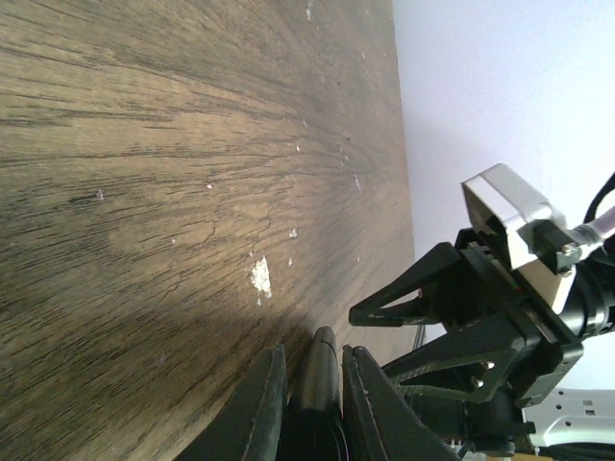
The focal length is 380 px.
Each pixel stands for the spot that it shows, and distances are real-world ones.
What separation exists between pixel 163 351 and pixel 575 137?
30.94 inches

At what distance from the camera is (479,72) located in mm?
698

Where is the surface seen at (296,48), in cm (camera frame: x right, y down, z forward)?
(-0.9, -11.5, 23.2)

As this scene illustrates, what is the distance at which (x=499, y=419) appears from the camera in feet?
1.48

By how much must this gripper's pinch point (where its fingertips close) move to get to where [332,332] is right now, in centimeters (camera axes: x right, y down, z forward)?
(1.3, 2.9, 14.8)

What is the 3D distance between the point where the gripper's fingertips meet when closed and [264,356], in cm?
1.9

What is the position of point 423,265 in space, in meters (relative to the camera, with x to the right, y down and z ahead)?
(0.072, 0.020, 0.241)

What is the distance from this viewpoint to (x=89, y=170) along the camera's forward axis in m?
0.09

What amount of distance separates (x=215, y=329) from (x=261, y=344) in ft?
0.12

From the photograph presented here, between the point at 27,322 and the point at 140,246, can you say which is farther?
the point at 140,246

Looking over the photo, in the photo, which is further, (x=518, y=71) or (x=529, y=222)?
(x=518, y=71)

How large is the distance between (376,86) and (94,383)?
46.8 cm

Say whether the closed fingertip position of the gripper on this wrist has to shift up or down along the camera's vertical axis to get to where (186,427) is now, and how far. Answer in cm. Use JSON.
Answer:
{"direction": "down", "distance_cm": 2.7}

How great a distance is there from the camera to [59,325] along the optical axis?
0.08 metres

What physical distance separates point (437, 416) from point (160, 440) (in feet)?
1.53

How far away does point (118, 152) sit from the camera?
102mm

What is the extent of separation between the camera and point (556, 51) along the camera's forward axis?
2.147ft

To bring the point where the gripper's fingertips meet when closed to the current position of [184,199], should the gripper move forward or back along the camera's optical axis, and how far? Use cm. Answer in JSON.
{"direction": "forward", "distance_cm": 3.2}

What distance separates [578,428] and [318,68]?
47.6 centimetres

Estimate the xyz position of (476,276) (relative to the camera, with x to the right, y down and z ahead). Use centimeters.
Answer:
(9.9, 2.5, 22.6)

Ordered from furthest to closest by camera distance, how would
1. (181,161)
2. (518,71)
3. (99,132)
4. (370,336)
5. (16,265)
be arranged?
(518,71) > (370,336) > (181,161) > (99,132) > (16,265)

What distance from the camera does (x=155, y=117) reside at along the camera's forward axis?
116mm

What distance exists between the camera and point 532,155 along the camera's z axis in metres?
0.69

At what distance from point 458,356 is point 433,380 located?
3.4cm

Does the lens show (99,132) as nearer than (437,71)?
Yes

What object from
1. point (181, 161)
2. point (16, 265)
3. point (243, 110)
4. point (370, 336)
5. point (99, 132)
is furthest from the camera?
point (370, 336)

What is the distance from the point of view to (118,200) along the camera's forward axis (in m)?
0.10
